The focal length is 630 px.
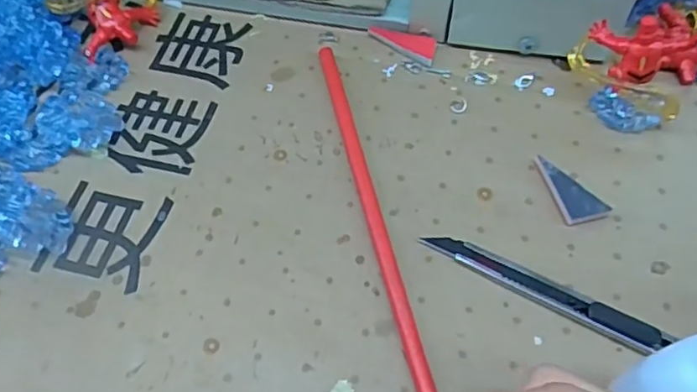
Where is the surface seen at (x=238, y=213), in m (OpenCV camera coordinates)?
(-0.051, 0.008, 0.291)

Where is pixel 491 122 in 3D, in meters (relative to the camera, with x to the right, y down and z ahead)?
(0.073, -0.037, 0.320)

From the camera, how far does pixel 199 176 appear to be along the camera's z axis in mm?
302

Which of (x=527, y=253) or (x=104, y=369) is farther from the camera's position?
(x=527, y=253)

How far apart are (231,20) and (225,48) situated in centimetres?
2.2

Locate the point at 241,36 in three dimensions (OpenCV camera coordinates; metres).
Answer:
(-0.061, -0.090, 0.354)

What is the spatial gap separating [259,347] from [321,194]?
79 mm

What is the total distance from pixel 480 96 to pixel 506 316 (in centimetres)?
12.1

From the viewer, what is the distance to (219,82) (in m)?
0.335

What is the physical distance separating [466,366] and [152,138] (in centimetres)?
18.7

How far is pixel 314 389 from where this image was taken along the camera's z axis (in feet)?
0.807

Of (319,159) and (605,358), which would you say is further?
(319,159)

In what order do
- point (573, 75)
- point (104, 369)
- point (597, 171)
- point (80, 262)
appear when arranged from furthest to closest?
point (573, 75), point (597, 171), point (80, 262), point (104, 369)

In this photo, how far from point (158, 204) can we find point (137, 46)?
0.107 metres

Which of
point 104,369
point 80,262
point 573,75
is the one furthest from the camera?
point 573,75

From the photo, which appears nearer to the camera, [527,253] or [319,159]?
[527,253]

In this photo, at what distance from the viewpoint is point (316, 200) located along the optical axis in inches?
11.59

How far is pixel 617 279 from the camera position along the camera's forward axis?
273 mm

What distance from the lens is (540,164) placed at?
0.300 m

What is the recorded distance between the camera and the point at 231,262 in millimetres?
277

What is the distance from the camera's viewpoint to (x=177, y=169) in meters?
0.304

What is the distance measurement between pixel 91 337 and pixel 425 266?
0.469 ft

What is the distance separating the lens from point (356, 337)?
258mm
